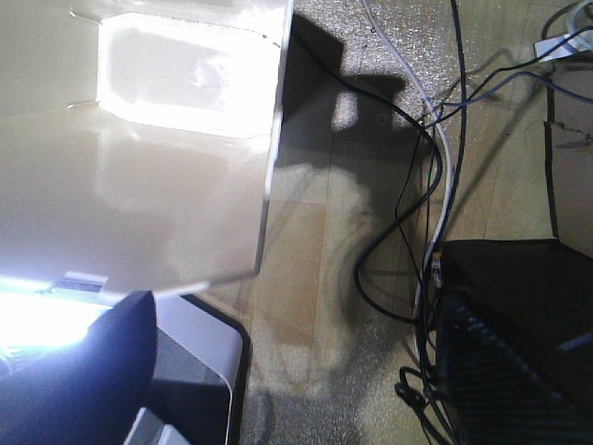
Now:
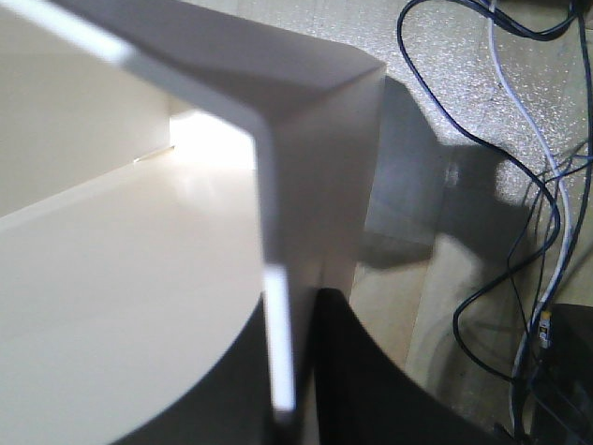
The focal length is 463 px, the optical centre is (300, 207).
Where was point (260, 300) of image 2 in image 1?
moved
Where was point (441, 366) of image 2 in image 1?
[348, 319]
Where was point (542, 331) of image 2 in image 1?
[435, 272]
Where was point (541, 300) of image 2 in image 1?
[431, 241]
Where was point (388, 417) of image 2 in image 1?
on the gripper
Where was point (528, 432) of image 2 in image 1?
[434, 364]
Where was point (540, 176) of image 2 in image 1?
[419, 121]
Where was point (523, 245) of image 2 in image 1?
[408, 194]
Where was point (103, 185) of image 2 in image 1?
out of view
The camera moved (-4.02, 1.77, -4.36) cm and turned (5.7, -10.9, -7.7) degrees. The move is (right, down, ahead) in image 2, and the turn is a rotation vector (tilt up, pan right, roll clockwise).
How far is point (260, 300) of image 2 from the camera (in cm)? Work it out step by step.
Match in image 1: it moved, so can't triangulate
Depth ≈ 10.3 cm
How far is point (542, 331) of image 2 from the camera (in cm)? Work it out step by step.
Match in image 1: (435, 272)
Lens distortion: small
Without the rotation = (435, 272) rotated by (-5.7, 10.9, 7.7) degrees = (527, 353)
Disparity in y = 353 − 331 = 22 px
Pixels from centre = 353 − 207 = 146 px
Depth = (focal length × move down − pixels from centre × move ahead) ÷ disparity = (463 × 1.77 − 146 × (-4.36)) ÷ 22 = (819.51 − (-636.56)) ÷ 22 = 1456.07 ÷ 22 = 66.2 cm
